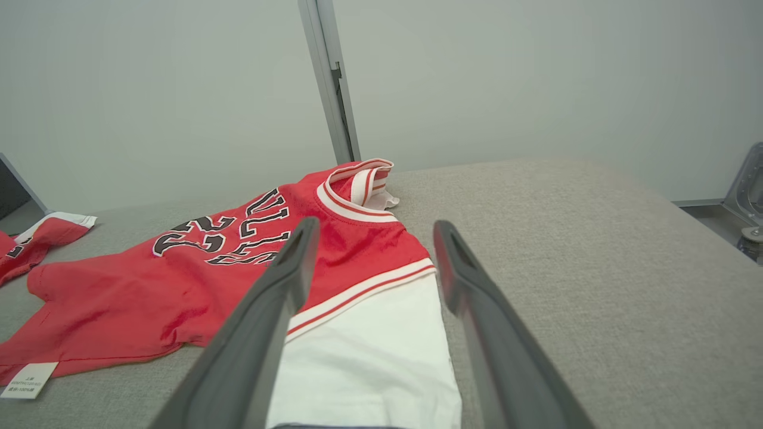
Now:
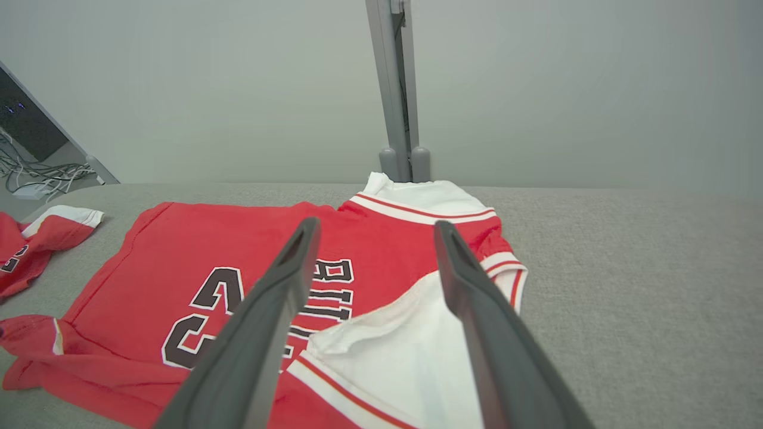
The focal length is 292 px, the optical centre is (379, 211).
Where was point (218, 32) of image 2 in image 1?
[195, 87]
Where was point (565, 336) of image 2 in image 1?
[451, 214]
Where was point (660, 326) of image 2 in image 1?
[508, 202]
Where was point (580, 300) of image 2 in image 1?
[461, 198]
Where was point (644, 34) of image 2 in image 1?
[498, 69]
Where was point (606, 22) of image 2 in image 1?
[472, 64]
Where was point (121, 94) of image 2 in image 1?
[97, 145]
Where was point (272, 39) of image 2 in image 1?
[240, 89]
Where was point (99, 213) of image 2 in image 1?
[93, 218]
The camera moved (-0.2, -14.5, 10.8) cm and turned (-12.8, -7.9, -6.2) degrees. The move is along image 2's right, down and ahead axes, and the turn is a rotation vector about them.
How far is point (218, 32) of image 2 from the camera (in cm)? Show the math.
Match in image 1: (195, 87)
Lens distortion: small
Without the rotation = (195, 87) rotated by (12.8, 7.9, 6.2) degrees = (245, -5)
Shift in y = -5 - 32 = -37 px
Pixels from centre = -5 - 211 = -216 px
Depth = (focal length · move down - pixels from centre · move ahead) / shift = (292 · (-14.5) - (-216) · 10.8) / (-37) = (-4234 - (-2332.8)) / (-37) = -1901.2 / (-37) = 51.4 cm
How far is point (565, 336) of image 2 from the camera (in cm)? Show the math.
Match in image 1: (451, 214)
Lens distortion: small
Without the rotation = (451, 214) rotated by (12.8, 7.9, 6.2) degrees = (500, 157)
Shift in y = 157 - 336 = -179 px
Pixels from centre = 157 - 211 = -54 px
Depth = (focal length · move down - pixels from centre · move ahead) / shift = (292 · (-14.5) - (-54) · 10.8) / (-179) = (-4234 - (-583.2)) / (-179) = -3650.8 / (-179) = 20.4 cm
